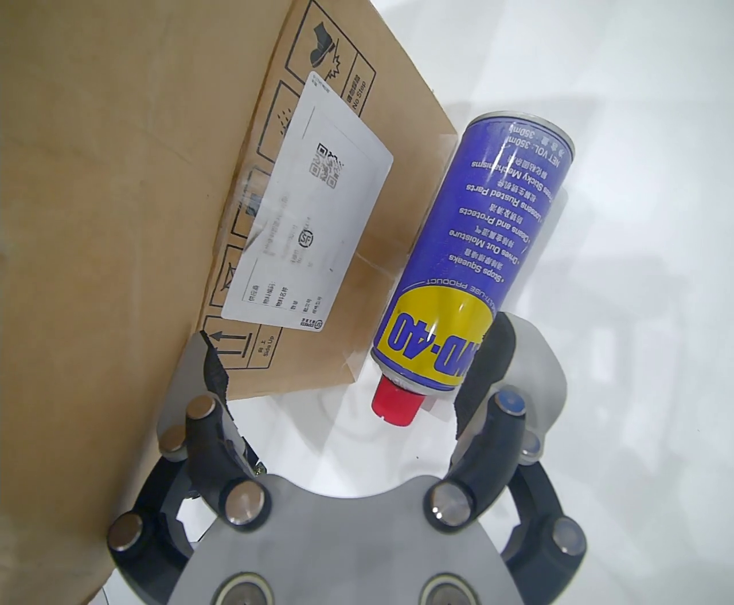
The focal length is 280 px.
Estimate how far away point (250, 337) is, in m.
0.169
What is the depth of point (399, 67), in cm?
15.8
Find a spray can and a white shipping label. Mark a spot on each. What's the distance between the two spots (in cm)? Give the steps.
Spray can: pixel (471, 240), depth ≈ 15.3 cm
White shipping label: pixel (311, 228), depth ≈ 16.5 cm
Gap in the image plane ≈ 9.2 cm
Depth gap = 16.5 - 15.3 = 1.2 cm
Distance = √(gap in the image plane² + depth gap²) = √(9.2² + 1.2²) = 9.3 cm
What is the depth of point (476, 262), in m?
0.154
